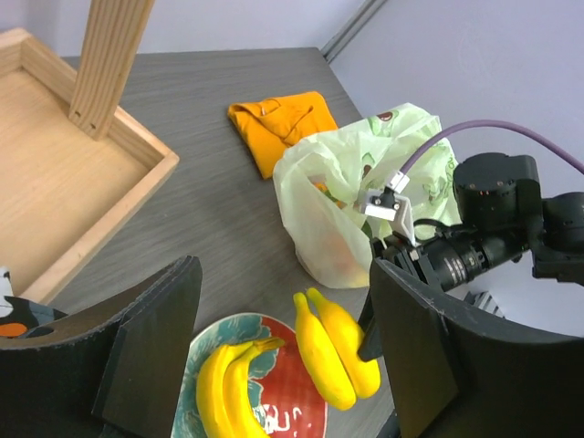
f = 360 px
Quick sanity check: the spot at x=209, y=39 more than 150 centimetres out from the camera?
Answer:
no
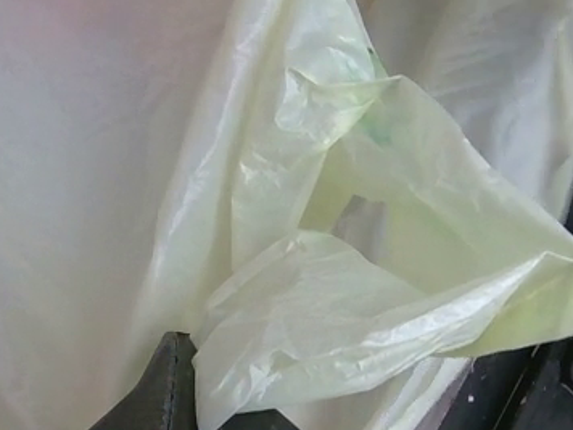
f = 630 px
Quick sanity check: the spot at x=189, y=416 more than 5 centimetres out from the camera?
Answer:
yes
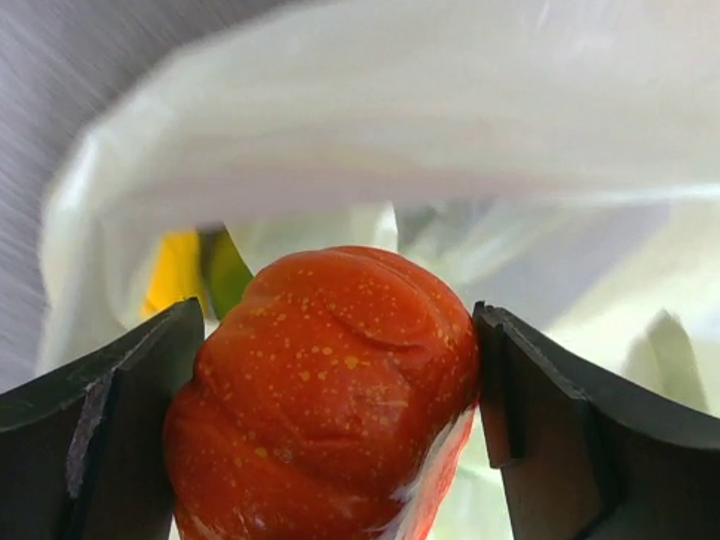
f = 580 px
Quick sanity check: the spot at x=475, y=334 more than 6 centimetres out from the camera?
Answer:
yes
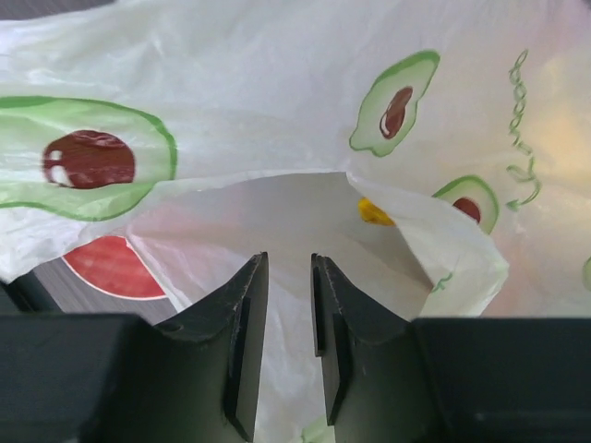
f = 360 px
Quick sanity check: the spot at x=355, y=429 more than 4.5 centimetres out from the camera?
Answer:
yes
